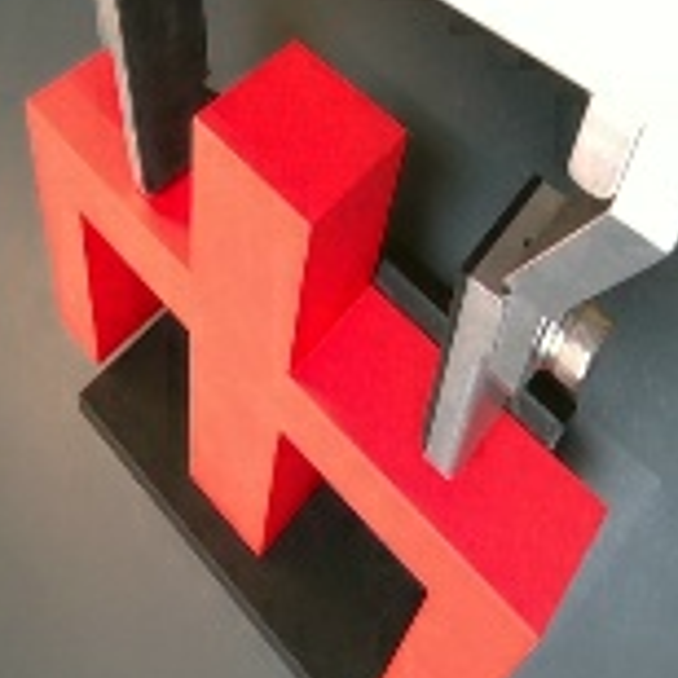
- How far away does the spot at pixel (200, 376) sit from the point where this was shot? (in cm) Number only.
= 17.4
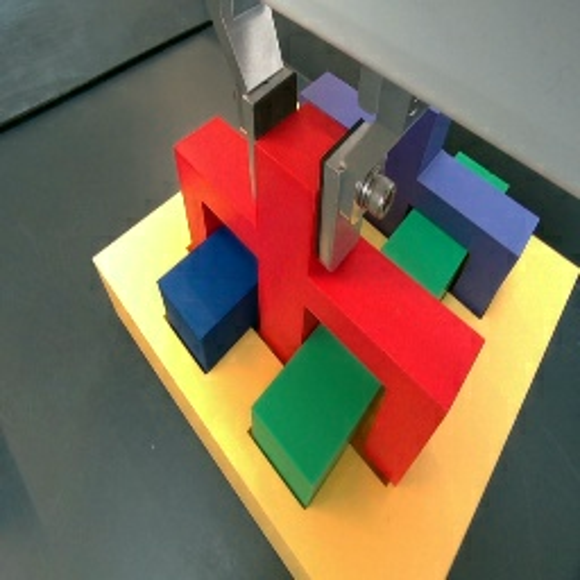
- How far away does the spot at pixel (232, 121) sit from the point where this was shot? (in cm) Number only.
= 38.0
